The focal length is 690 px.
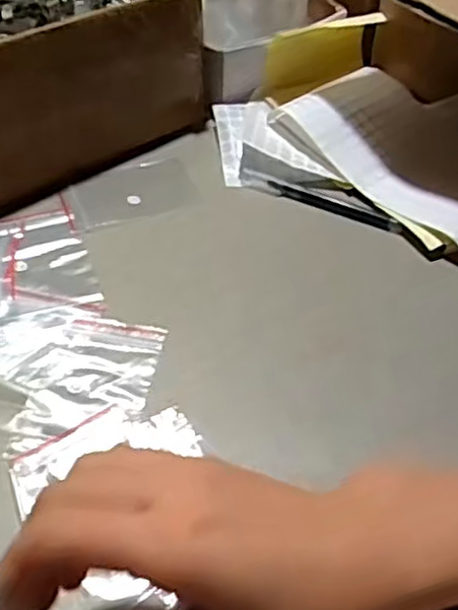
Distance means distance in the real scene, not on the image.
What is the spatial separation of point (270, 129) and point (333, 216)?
108 millimetres

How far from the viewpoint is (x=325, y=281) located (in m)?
0.501

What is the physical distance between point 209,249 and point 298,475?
190 millimetres

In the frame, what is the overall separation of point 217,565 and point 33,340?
0.250 meters

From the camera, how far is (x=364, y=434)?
415 mm

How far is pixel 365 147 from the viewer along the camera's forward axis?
57.7cm

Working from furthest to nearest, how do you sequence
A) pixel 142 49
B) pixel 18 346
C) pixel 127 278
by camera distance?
pixel 142 49, pixel 127 278, pixel 18 346

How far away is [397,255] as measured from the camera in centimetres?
51.9

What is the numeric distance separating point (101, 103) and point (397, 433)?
1.123 ft

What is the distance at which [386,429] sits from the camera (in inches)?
16.61

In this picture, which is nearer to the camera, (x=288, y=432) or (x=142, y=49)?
(x=288, y=432)

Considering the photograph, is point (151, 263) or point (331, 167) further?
point (331, 167)

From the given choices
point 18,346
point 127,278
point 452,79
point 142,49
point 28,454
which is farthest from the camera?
point 452,79

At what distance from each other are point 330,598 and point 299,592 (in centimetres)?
1.2

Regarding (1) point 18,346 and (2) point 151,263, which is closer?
(1) point 18,346

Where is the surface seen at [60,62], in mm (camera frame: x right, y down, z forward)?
(-125, -180, 513)

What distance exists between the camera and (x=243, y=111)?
0.605 meters

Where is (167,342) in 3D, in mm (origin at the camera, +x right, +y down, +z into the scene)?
(-40, 24, 459)

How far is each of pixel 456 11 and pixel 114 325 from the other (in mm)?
319

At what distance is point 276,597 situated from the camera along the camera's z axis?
0.249 metres

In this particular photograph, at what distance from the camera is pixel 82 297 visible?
486 mm

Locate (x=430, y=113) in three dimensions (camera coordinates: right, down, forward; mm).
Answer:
(177, -169, 598)

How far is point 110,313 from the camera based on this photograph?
478mm
